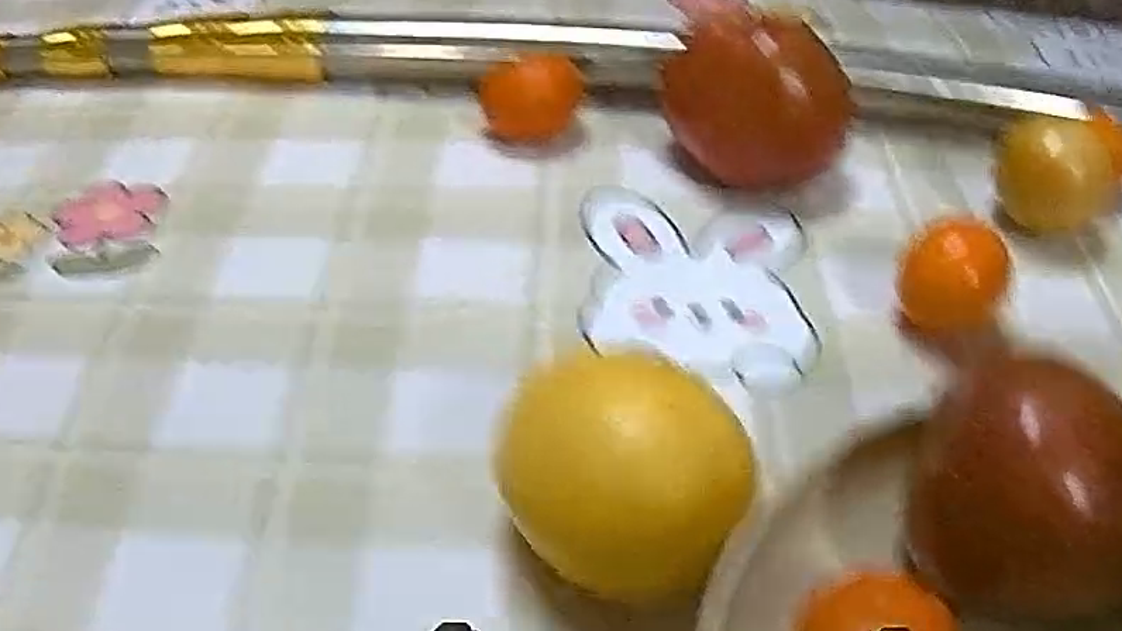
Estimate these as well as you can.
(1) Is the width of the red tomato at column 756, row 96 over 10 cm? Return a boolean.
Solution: false
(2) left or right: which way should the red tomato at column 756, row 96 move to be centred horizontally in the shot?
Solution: left
